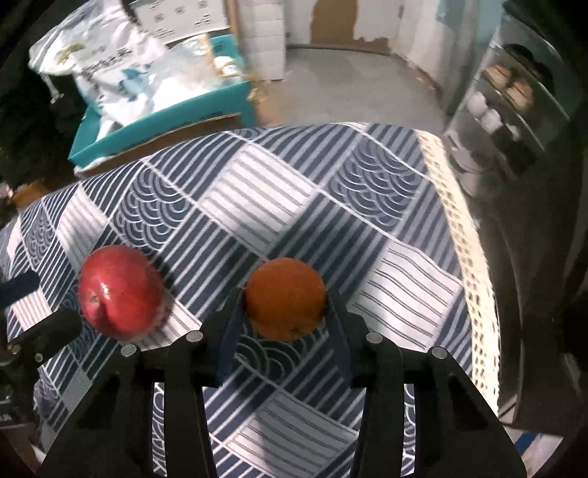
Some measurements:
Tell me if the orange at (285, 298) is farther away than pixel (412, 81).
No

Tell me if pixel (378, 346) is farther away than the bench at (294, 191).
No

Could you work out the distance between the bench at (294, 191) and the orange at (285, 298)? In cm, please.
Around 10.5 centimetres

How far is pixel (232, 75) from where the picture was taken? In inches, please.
Around 10.2 inches

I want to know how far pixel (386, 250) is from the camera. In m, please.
Around 0.166 metres

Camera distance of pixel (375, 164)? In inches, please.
Around 7.3 inches

